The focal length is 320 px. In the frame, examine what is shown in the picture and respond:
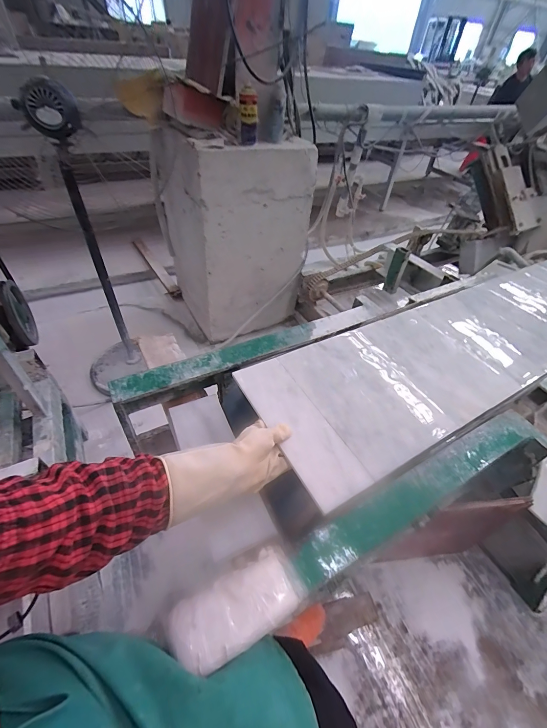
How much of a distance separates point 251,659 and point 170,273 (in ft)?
7.19

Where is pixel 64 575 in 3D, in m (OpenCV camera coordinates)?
(-0.183, 0.186, 0.277)

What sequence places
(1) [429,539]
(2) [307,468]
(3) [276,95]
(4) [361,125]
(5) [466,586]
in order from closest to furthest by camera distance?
(2) [307,468]
(1) [429,539]
(5) [466,586]
(3) [276,95]
(4) [361,125]

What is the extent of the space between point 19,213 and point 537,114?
111.04 inches

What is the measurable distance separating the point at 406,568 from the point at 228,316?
129.4 cm

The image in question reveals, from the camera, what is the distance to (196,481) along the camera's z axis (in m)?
0.38

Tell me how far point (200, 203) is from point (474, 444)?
1200mm

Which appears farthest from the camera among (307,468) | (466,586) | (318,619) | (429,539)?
(466,586)

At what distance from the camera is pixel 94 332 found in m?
1.95

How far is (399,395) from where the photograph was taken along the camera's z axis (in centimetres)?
61.7

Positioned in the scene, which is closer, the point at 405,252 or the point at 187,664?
the point at 187,664

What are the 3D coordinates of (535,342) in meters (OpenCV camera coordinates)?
(0.634, -0.053, 0.768)

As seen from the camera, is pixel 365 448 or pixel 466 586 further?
pixel 466 586

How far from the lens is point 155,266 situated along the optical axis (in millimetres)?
2330

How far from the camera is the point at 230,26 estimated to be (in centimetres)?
101.5

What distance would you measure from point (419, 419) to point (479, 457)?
0.12m

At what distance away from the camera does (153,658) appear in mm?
344

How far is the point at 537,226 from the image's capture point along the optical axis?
4.003 ft

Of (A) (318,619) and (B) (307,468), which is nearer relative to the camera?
(B) (307,468)

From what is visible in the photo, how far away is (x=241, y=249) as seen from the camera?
1.42 meters

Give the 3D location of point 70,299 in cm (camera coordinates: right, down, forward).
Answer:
(-125.6, -39.7, 195.6)

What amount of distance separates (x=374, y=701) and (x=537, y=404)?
2.872 ft

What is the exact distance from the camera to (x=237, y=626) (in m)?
0.37
